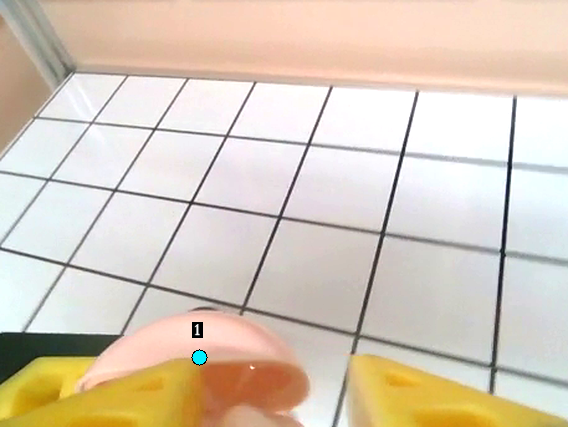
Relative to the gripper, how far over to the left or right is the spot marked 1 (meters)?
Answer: Left by 0.015 m
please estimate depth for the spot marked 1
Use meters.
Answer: About 0.096 m
